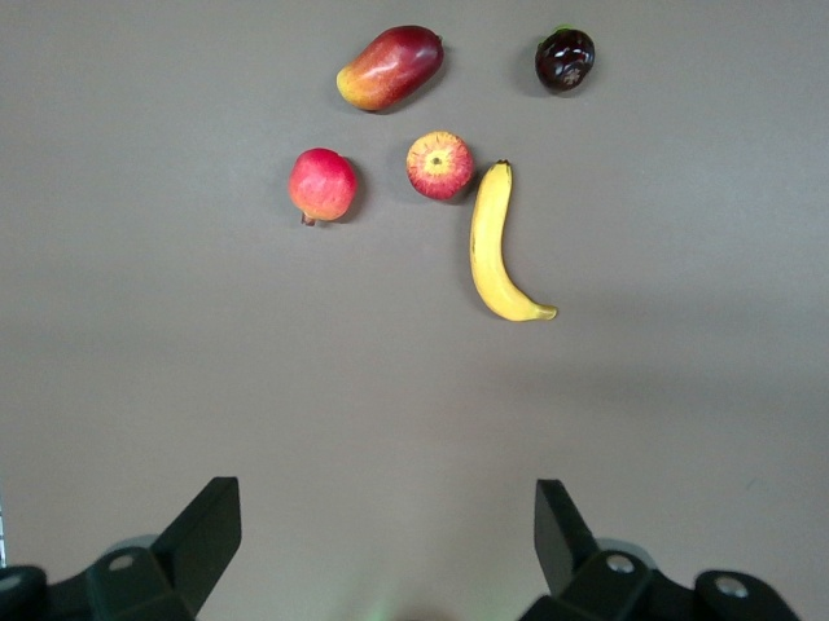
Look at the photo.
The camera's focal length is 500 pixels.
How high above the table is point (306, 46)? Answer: 0.0 cm.
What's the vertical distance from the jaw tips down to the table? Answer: 46.6 cm.
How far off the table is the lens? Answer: 61.5 cm.
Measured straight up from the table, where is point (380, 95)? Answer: 4.4 cm.
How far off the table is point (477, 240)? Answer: 3.9 cm.
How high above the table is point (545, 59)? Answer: 4.6 cm.
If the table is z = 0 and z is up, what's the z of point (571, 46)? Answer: 5.2 cm.
